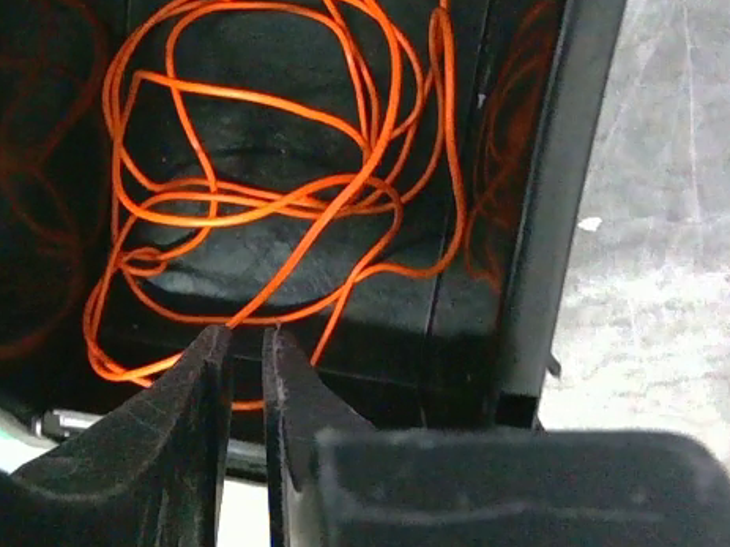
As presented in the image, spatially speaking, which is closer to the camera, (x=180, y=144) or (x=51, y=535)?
(x=51, y=535)

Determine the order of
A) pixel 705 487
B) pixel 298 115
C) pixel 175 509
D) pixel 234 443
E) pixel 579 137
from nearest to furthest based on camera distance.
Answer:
pixel 705 487, pixel 175 509, pixel 579 137, pixel 234 443, pixel 298 115

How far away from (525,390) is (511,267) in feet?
0.075

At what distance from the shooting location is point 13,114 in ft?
0.428

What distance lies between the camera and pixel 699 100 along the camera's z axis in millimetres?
193

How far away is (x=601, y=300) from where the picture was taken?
20.6 centimetres

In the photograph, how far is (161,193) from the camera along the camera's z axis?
0.181 metres

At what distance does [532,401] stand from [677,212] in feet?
0.322

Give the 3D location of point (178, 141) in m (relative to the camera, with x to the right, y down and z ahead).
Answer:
(-0.054, -0.038, 0.192)

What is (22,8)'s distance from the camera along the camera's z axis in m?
0.128

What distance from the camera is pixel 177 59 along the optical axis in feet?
0.614

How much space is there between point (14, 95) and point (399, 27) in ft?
0.333

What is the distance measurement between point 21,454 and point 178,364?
14.2 cm

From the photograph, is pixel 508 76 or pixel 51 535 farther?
pixel 508 76

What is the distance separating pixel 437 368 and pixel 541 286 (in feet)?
0.242

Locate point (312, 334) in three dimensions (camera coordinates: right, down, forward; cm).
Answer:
(-1.6, 1.8, 20.4)

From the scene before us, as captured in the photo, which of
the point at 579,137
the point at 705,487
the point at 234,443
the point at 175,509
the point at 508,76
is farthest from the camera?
the point at 234,443

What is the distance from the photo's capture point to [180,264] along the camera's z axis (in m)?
0.200

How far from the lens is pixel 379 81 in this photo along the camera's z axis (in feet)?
0.617

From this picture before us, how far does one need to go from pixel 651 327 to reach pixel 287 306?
0.105 meters

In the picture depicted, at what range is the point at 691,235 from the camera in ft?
0.662

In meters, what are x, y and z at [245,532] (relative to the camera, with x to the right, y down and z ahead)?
(-0.040, 0.086, 0.226)

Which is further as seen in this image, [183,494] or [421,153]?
[421,153]
